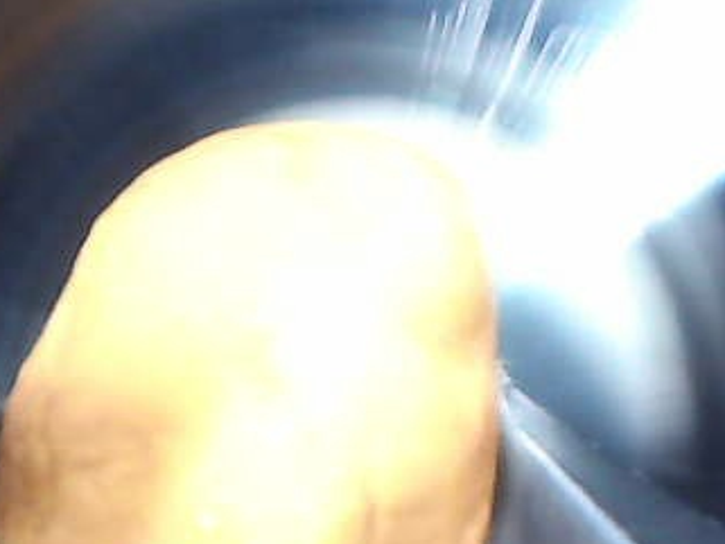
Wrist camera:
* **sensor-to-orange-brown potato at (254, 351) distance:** 9.7 cm
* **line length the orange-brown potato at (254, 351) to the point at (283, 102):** 13.3 cm
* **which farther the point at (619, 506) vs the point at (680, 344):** The point at (680, 344)
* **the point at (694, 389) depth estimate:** 21.5 cm
